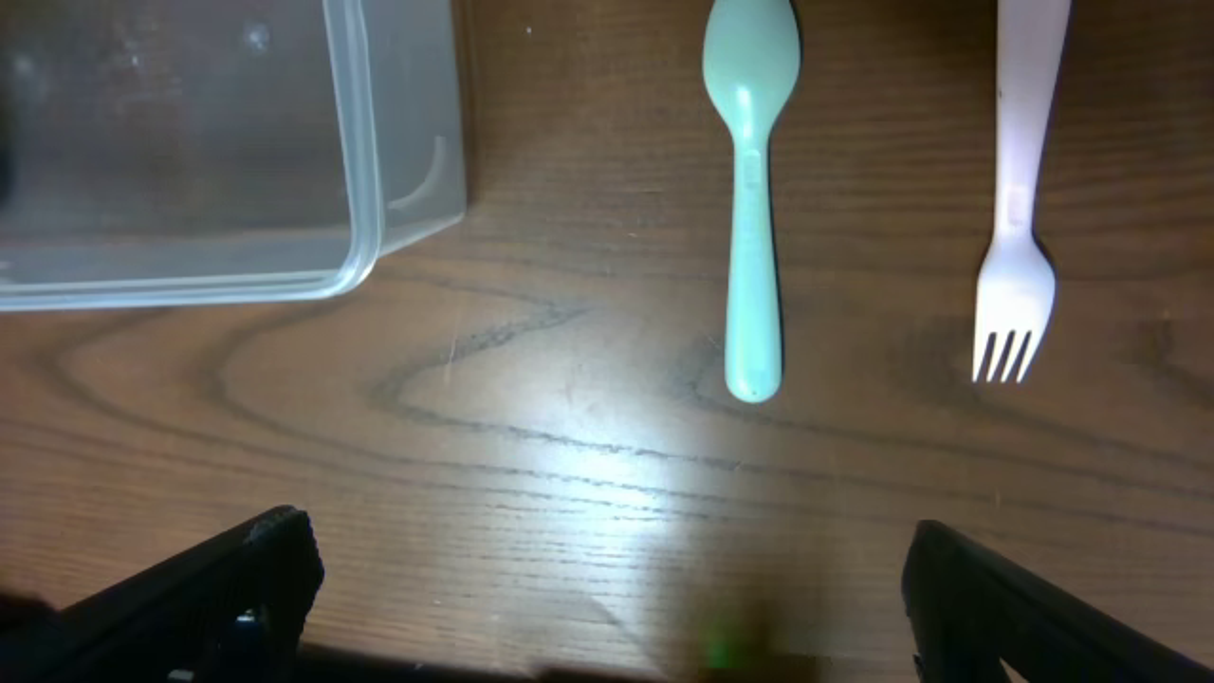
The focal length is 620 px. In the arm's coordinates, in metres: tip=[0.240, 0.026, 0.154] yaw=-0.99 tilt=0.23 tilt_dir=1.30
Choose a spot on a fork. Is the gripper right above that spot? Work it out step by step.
Fork: at (1017, 285)
Where the gripper would land: (666, 323)
Offset right in the picture ≈ 0.127 m
Offset up in the picture ≈ 0.022 m
Picture right, in the arm's axes = (cos(yaw), sin(yaw)) = (cos(-0.99), sin(-0.99)) = (0.549, -0.836)
Picture up, in the arm's axes = (-sin(yaw), cos(yaw)) = (0.836, 0.549)
Move = offset right · picture right + offset up · picture up = 0.127 · (0.549, -0.836) + 0.022 · (0.836, 0.549) = (0.088, -0.094) m
Target = tip + move = (0.240, 0.026) + (0.088, -0.094) = (0.328, -0.068) m
Distance to move = √(0.088² + (-0.094)²) = 0.129 m
Lined up (within 0.02 m)? 0.129 ≥ 0.02, so no
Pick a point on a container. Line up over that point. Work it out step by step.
Container: at (234, 143)
Where the gripper would land: (666, 323)
Offset right in the picture ≈ -0.189 m
Offset up in the picture ≈ 0.073 m
Picture right, in the arm's axes = (cos(yaw), sin(yaw)) = (cos(-0.99), sin(-0.99)) = (0.549, -0.836)
Picture up, in the arm's axes = (-sin(yaw), cos(yaw)) = (0.836, 0.549)
Move = offset right · picture right + offset up · picture up = -0.189 · (0.549, -0.836) + 0.073 · (0.836, 0.549) = (-0.043, 0.198) m
Target = tip + move = (0.240, 0.026) + (-0.043, 0.198) = (0.197, 0.224) m
Distance to move = √((-0.043)² + 0.198²) = 0.203 m
Lined up already (within 0.02 m)? 0.203 ≥ 0.02, so no
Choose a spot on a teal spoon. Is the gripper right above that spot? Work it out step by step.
Teal spoon: at (752, 40)
Where the gripper would land: (666, 323)
Offset right in the picture ≈ 0.028 m
Offset up in the picture ≈ 0.104 m
Picture right, in the arm's axes = (cos(yaw), sin(yaw)) = (cos(-0.99), sin(-0.99)) = (0.549, -0.836)
Picture up, in the arm's axes = (-sin(yaw), cos(yaw)) = (0.836, 0.549)
Move = offset right · picture right + offset up · picture up = 0.028 · (0.549, -0.836) + 0.104 · (0.836, 0.549) = (0.102, 0.034) m
Target = tip + move = (0.240, 0.026) + (0.102, 0.034) = (0.342, 0.060) m
Distance to move = √(0.102² + 0.034²) = 0.108 m
Lined up (within 0.02 m)? 0.108 ≥ 0.02, so no
